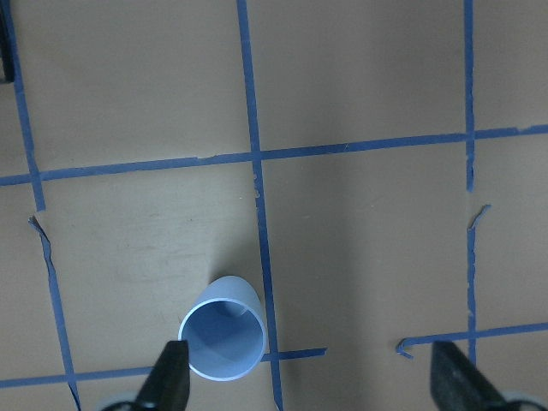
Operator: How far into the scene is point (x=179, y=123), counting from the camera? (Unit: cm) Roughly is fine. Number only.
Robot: 43
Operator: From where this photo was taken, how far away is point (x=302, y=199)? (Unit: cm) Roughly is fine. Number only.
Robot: 44
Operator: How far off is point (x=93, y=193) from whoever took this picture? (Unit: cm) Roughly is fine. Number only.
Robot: 43
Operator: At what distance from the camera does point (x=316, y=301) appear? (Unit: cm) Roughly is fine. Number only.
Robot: 46
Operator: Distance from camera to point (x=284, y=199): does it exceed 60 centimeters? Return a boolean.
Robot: false
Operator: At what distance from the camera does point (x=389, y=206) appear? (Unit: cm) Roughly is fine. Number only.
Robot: 45
